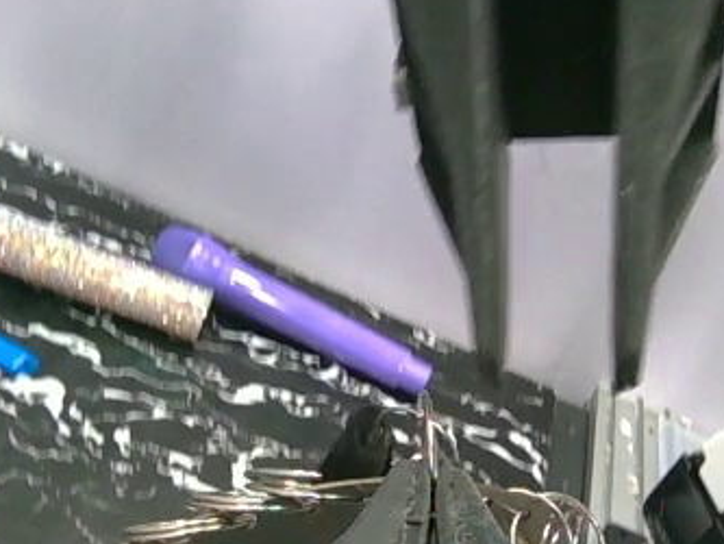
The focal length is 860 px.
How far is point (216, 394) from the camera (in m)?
0.60
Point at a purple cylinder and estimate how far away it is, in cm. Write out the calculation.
Location: (190, 253)
Edges: (158, 237), (424, 389)
Span in pixels = √((424 − 158)² + (389 − 237)²) = 306 px
Actual span ≈ 23.5 cm
Depth = focal length × actual span / span in pixels = 860 × 23.5 / 306 = 66.0 cm
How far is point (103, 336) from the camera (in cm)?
60.0
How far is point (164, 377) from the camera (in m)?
0.59
